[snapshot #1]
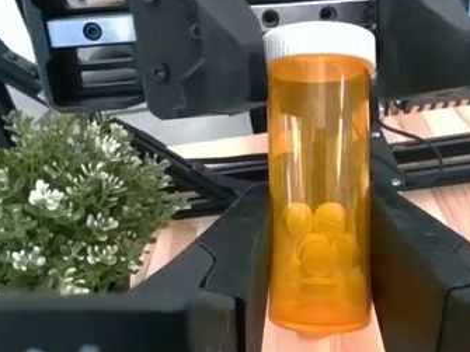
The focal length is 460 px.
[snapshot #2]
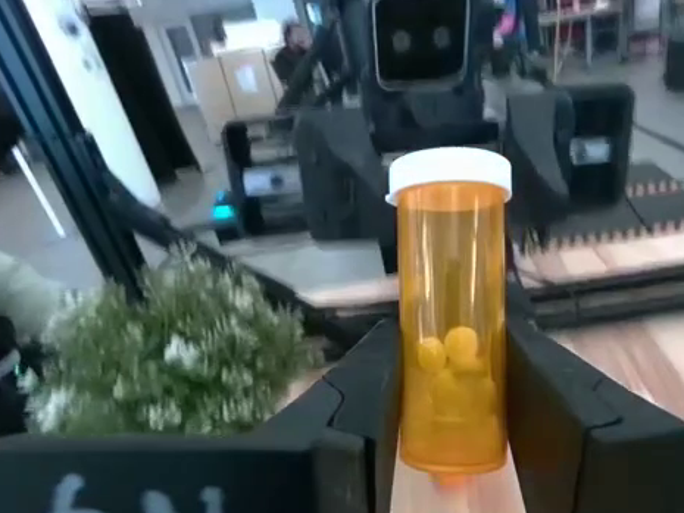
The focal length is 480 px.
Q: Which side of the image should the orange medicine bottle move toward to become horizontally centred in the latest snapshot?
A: left
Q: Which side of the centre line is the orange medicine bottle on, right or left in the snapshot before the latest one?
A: right
